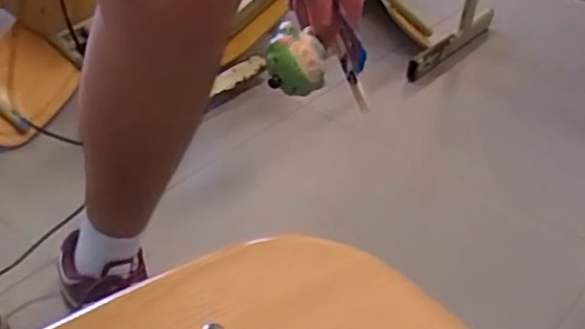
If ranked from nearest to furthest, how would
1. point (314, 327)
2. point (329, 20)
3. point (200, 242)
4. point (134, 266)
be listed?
point (314, 327), point (329, 20), point (134, 266), point (200, 242)

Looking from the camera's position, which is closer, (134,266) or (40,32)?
(134,266)

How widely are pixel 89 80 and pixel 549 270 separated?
35.91 inches

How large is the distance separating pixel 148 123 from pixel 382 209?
83.9cm

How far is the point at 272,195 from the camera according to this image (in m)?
1.396

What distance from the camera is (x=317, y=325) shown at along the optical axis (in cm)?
39.5

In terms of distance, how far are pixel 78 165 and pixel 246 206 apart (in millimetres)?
345

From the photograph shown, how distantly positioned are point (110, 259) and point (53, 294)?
0.253 m

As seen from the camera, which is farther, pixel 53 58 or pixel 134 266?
pixel 53 58

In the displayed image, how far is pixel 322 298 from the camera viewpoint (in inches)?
16.30

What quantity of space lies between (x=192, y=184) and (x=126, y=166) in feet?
2.299

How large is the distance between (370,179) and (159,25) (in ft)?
3.052

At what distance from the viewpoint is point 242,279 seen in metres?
0.421

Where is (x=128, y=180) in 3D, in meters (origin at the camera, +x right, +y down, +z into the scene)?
(-0.171, 0.017, 0.698)

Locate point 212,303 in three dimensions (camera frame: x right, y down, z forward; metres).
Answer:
(-0.048, 0.083, 0.400)

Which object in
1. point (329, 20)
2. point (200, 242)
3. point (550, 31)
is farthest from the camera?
point (550, 31)

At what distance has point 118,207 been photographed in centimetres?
73.3

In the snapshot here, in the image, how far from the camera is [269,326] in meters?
0.392

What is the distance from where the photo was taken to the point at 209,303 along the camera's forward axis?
40.0cm

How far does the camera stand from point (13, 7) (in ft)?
4.633

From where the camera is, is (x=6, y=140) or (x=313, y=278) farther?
(x=6, y=140)

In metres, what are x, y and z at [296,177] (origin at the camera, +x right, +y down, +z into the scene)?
(0.007, 0.027, 1.409)

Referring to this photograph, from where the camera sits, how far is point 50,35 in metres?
1.473
